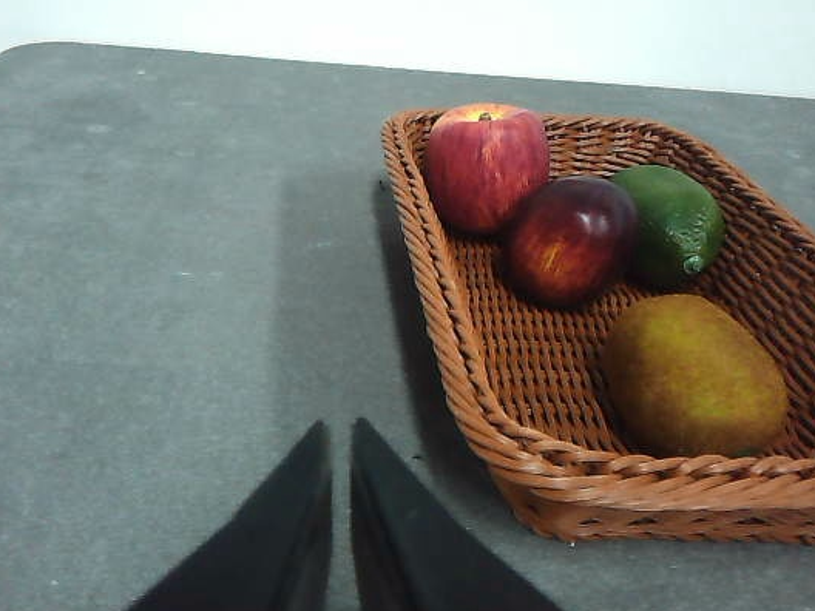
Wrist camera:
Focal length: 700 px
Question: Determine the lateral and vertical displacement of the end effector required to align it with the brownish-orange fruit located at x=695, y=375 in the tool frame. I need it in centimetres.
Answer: 12.7 centimetres right and 5.3 centimetres down.

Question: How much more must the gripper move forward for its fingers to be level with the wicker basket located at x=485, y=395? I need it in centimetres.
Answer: About 8.2 centimetres.

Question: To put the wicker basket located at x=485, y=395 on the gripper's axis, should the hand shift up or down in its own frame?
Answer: Down.

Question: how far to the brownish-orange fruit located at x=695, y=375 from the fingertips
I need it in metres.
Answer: About 0.182 metres.

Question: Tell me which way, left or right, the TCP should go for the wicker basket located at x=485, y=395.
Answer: Right.

